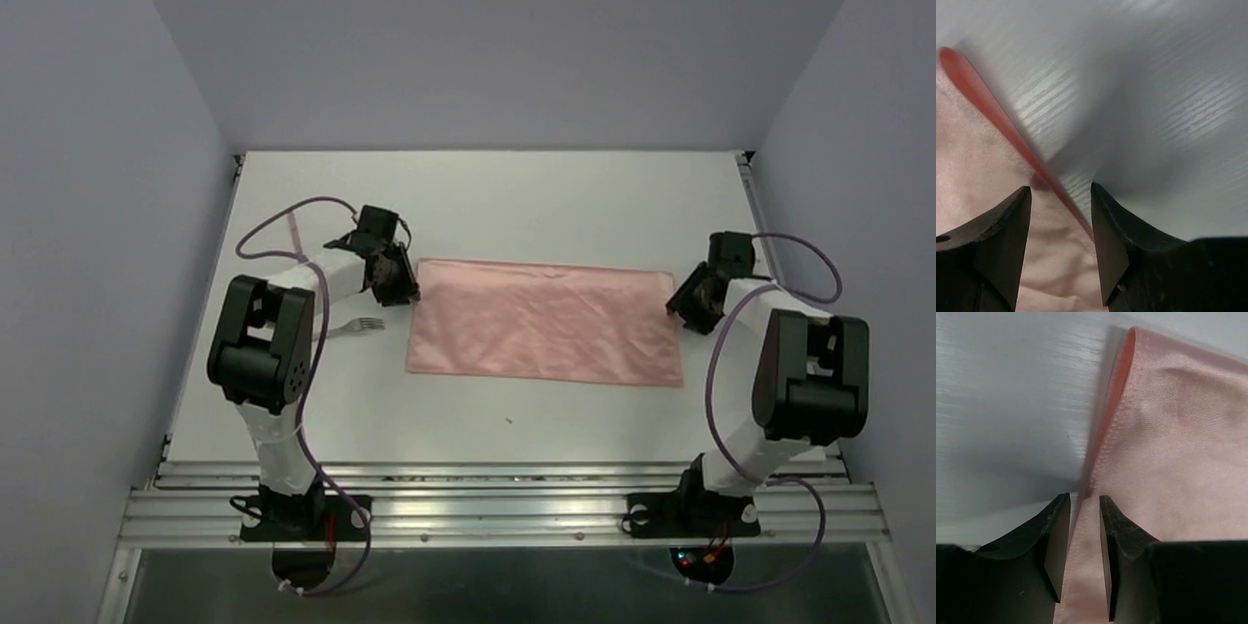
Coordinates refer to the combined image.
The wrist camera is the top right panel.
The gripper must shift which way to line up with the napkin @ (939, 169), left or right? The napkin @ (939, 169)? left.
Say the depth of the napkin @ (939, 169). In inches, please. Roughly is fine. It's 7 in away.
